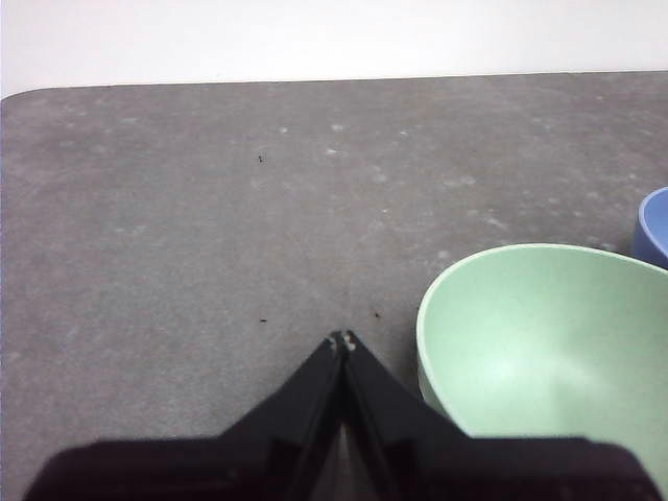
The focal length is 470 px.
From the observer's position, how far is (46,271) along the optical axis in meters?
0.34

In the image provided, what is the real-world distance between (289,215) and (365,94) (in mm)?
340

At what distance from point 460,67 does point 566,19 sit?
0.556ft

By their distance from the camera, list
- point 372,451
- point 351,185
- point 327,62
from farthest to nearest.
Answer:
1. point 327,62
2. point 351,185
3. point 372,451

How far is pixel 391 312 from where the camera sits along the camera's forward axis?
12.31 inches

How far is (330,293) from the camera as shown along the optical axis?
12.86 inches

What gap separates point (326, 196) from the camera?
437mm

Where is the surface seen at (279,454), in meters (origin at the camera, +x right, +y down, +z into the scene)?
(-0.008, 0.026, 0.060)

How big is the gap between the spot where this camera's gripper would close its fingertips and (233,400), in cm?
14.7

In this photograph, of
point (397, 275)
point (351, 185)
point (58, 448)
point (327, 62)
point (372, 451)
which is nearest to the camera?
point (372, 451)

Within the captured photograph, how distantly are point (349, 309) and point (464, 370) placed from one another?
0.10 m

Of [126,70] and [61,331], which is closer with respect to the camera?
[61,331]

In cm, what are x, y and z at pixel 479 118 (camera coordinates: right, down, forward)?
(17.5, -16.9, 60.4)

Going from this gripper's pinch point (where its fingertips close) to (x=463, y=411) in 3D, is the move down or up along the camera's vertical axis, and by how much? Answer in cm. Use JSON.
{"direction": "down", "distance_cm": 5.2}

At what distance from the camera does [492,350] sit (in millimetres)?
252

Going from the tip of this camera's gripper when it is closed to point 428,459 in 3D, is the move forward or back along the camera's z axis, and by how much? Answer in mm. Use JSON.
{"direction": "back", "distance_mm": 79}

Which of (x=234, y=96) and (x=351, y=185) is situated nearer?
(x=351, y=185)

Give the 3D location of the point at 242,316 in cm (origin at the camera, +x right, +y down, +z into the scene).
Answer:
(-6.4, 4.3, 30.7)

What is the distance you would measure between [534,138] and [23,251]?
0.52 m

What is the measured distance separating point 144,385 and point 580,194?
0.40m

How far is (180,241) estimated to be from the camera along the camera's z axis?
0.38 metres

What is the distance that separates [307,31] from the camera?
68.7cm

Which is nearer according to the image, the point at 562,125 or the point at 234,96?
the point at 562,125

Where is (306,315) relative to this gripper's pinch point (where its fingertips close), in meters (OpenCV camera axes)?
(-0.023, 0.015, 0.176)

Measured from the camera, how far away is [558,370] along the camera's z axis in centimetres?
25.4

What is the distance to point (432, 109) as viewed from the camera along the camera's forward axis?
2.074 ft

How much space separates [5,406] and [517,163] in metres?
0.47
